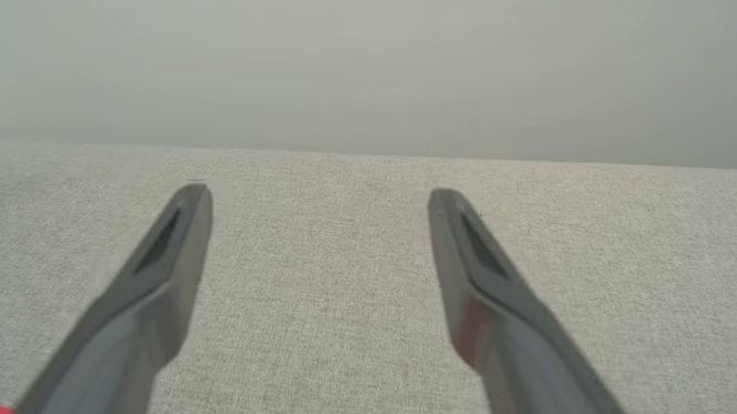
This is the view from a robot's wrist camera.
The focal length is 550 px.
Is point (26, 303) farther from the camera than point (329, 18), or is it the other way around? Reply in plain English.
I'd go with point (329, 18).

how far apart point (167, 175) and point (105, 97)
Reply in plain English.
About 14.5 inches.

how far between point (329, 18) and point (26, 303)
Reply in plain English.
Close to 16.9 inches.

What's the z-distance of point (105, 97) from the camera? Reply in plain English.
I'd estimate 28.3 inches.

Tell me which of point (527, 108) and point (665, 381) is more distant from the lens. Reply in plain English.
Point (527, 108) is further away.

